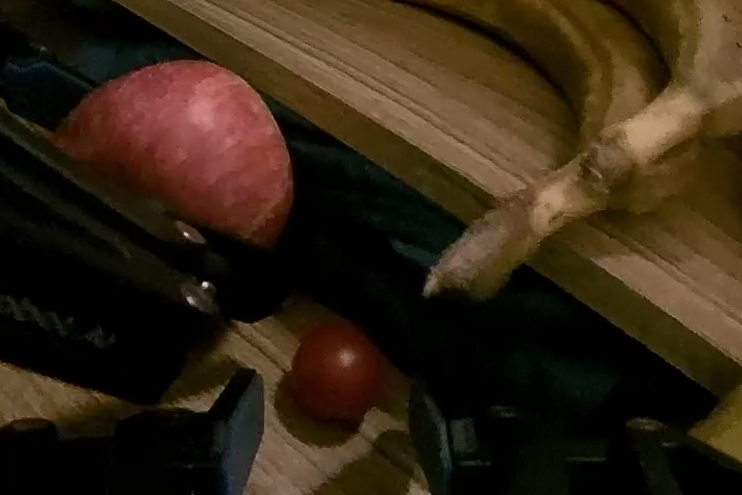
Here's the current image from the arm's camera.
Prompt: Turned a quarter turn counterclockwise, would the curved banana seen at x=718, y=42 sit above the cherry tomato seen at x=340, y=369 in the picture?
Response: yes

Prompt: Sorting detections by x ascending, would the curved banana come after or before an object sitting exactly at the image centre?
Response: after

